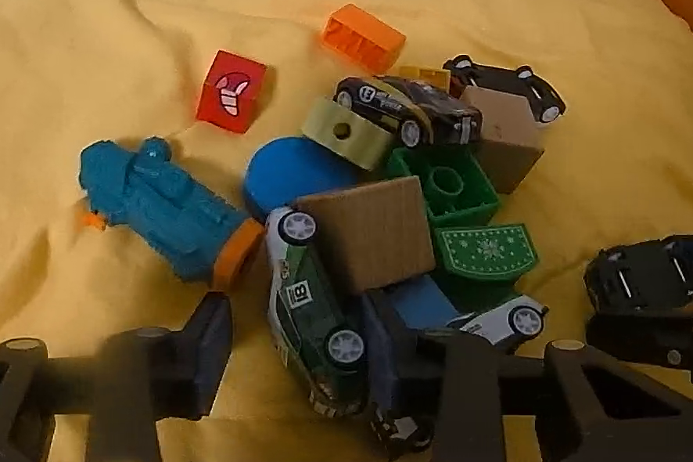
the red block at column 235, row 80 span across (centimeters)	2
the orange block at column 353, row 34 length (centimeters)	3
the orange block at column 353, row 34 camera distance (centimeters)	24
